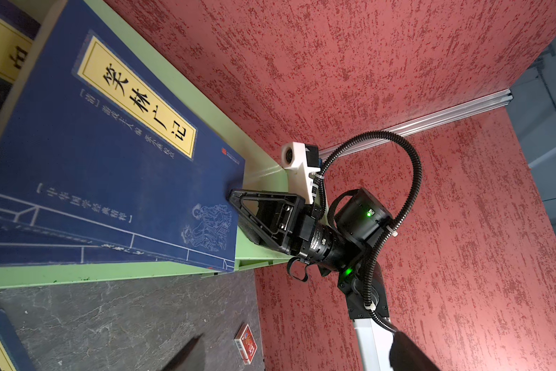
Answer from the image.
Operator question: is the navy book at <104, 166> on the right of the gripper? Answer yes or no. No.
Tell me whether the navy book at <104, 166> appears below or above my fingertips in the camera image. Above.
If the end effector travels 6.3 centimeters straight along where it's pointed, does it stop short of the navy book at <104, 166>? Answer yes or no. Yes.
